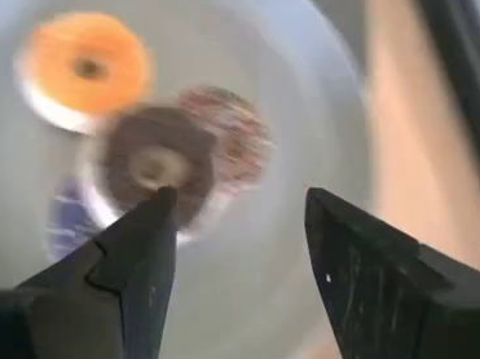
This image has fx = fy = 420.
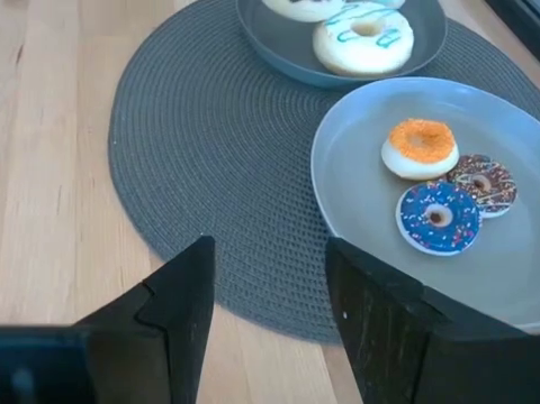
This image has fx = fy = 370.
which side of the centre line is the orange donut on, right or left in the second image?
right
